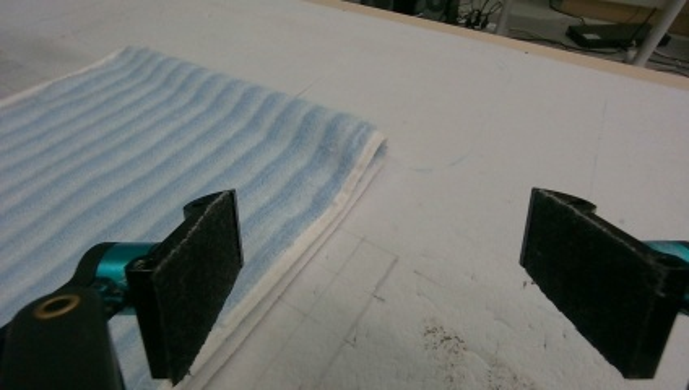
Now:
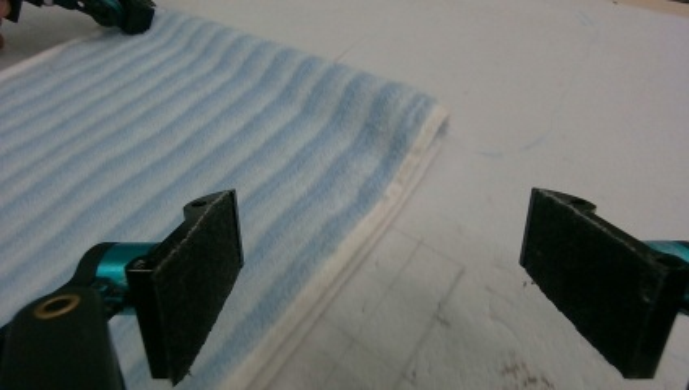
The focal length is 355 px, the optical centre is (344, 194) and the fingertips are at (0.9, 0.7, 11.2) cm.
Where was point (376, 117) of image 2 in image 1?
[328, 141]
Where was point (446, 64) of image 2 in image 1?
[388, 99]
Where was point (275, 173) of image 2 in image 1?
[243, 186]
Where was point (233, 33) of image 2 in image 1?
[207, 72]
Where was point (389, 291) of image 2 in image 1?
[336, 277]
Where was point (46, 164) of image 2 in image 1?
[35, 182]
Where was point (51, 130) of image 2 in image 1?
[39, 154]
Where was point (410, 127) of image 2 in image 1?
[355, 148]
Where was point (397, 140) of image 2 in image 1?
[344, 158]
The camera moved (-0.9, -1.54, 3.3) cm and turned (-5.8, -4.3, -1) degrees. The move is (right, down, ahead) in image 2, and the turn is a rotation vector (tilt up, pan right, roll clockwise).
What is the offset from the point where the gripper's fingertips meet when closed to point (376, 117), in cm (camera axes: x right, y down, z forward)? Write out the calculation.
Match in image 1: (328, 141)
Lens distortion: small
Corrected for the turn = (328, 141) rotated by (5.8, 4.3, 1) degrees = (356, 104)
Disparity in x = 356 - 376 = -20 px
Pixels from centre = 356 - 344 = 12 px
Depth = (focal length * move right - pixels from centre * move ahead) / disparity = (355 * (-0.9) - 12 * 3.3) / (-20) = (-319.5 - 39.6) / (-20) = -359.1 / (-20) = 18.0 cm
Right of the camera = (x - centre x) * depth / focal length = (376 - 344) * 18.0 / 355 = 1.6 cm
Down from the camera = (y - centre y) * depth / focal length = (117 - 194) * 18.0 / 355 = -3.9 cm
Offset = (right, down, depth) - fingertips = (1.6, -3.9, 18.0) - (0.9, 0.7, 11.2) = (0.7, -4.6, 6.8) cm
If I closed now, would that point be between the fingertips? no
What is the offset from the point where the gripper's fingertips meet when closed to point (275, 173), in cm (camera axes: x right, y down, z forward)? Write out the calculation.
Match in image 1: (243, 186)
Lens distortion: small
Corrected for the turn = (243, 186) rotated by (5.8, 4.3, 1) degrees = (271, 149)
Disparity in y = 149 - 173 = -24 px
Pixels from centre = 149 - 194 = -45 px
Depth = (focal length * move down - pixels from centre * move ahead) / disparity = (355 * (-1.54) - (-45) * 3.3) / (-24) = (-546.7 - (-148.5)) / (-24) = -398.2 / (-24) = 16.6 cm
Right of the camera = (x - centre x) * depth / focal length = (275 - 344) * 16.6 / 355 = -3.2 cm
Down from the camera = (y - centre y) * depth / focal length = (173 - 194) * 16.6 / 355 = -1.0 cm
Offset = (right, down, depth) - fingertips = (-3.2, -1.0, 16.6) - (0.9, 0.7, 11.2) = (-4.1, -1.7, 5.4) cm
If I closed now, would that point be between the fingertips? no
